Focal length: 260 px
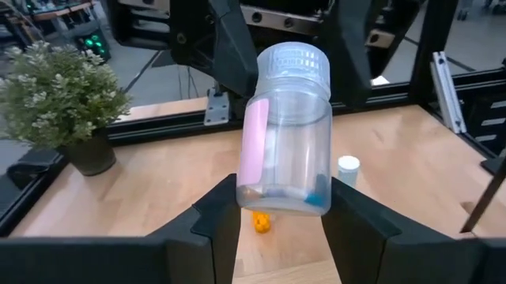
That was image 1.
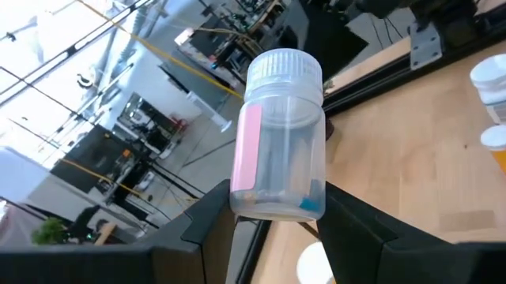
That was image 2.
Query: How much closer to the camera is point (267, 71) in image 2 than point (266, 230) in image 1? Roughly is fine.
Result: 23cm.
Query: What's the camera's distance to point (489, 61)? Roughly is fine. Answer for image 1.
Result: Roughly 243cm.
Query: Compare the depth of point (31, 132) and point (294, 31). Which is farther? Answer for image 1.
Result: Point (31, 132).
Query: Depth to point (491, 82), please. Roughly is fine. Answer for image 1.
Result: Roughly 53cm.
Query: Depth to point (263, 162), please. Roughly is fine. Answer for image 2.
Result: Roughly 8cm.
